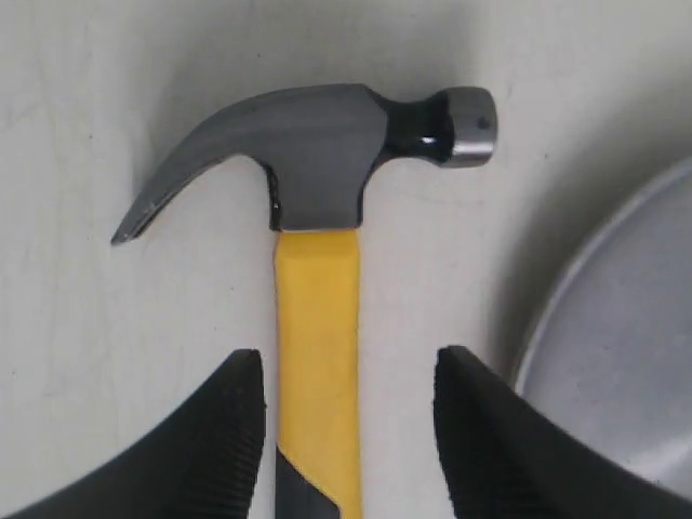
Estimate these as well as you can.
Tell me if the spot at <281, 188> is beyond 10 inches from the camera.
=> Nope.
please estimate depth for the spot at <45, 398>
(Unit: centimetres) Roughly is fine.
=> Roughly 16 centimetres from the viewpoint.
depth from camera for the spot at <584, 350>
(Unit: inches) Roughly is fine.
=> Roughly 7 inches from the viewpoint.
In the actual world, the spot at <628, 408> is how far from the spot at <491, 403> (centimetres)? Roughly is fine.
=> Approximately 13 centimetres.
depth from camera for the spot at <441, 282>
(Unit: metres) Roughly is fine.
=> 0.17 metres from the camera.
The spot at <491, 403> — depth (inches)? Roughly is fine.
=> Close to 4 inches.
